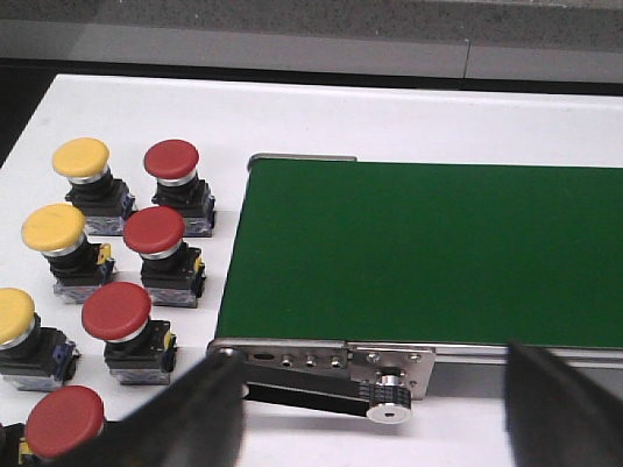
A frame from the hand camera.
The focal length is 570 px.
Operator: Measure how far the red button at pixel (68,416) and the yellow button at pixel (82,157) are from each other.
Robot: Looks like 19.4 cm.
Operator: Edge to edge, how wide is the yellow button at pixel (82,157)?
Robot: Just about 3.7 cm.
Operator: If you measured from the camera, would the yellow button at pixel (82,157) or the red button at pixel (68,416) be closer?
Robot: The red button is closer to the camera.
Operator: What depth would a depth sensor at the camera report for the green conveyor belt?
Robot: Looks like 36.8 cm.
